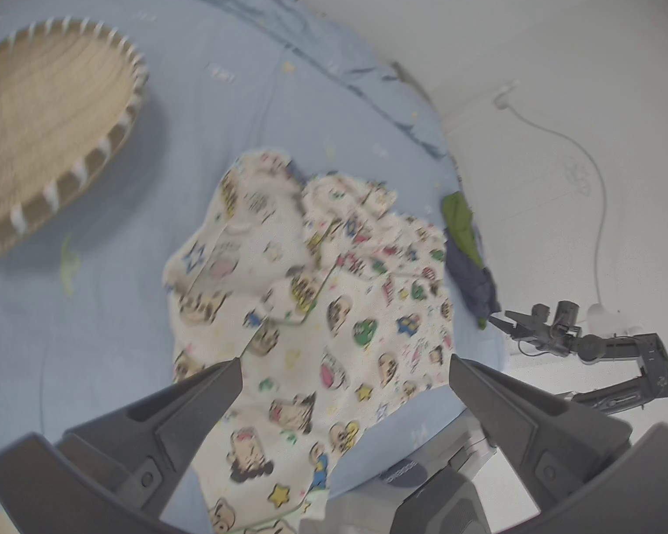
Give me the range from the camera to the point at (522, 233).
~82.7 cm.
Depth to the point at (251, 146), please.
~29.0 cm.
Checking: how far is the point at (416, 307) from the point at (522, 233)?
~82.5 cm.
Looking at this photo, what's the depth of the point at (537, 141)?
~76.5 cm.
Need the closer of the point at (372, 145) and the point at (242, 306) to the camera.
The point at (242, 306).
